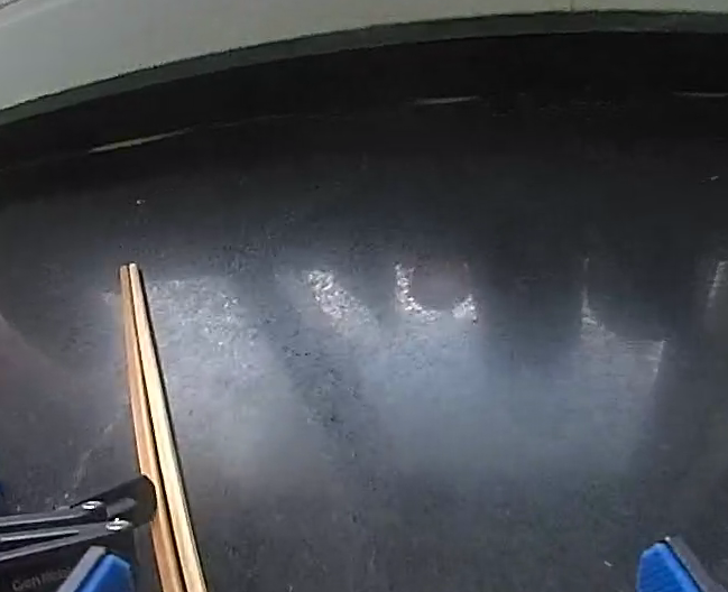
Q: Estimate the camera's range to point x=246, y=212. A rough figure will do. Use a full sentence.
A: Looking through the camera, point x=246, y=212 is about 342 millimetres away.
Q: Estimate depth: point x=405, y=163. A rough figure will do. Use a full sentence.
A: The depth of point x=405, y=163 is 334 millimetres.
Q: Point x=53, y=179 farther than point x=407, y=288 by? A rough figure will do. Use a full sentence.
A: The distance from the camera to point x=53, y=179 minus the distance to point x=407, y=288 comes out to 121 millimetres.
Q: How far does the camera sit from point x=503, y=16? A rough figure will do. Use a full sentence.
A: Point x=503, y=16 is at a depth of 322 millimetres.
